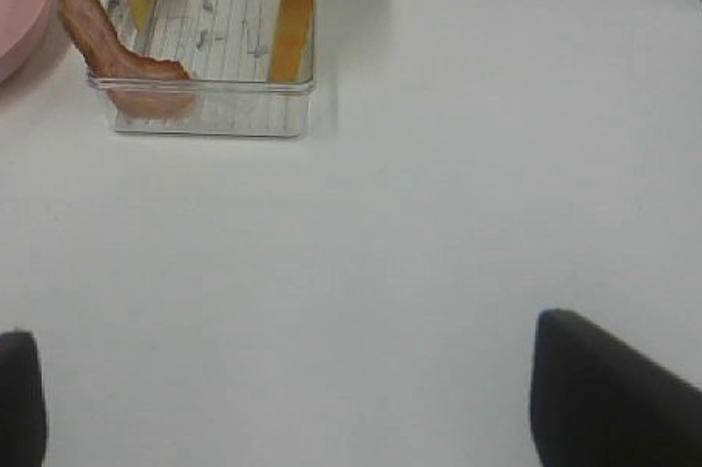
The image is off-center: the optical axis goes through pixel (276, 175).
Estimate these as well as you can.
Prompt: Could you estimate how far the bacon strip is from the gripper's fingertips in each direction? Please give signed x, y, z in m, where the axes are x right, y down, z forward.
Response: (-0.107, -0.118, 0.314)

